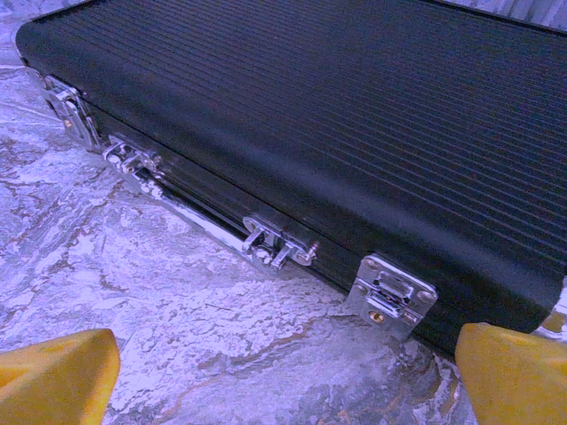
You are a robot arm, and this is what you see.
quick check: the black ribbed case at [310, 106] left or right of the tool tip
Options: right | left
right
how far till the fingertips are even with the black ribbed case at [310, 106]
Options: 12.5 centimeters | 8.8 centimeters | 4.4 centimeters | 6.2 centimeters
8.8 centimeters
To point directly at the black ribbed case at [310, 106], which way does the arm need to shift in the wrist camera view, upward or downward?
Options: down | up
up
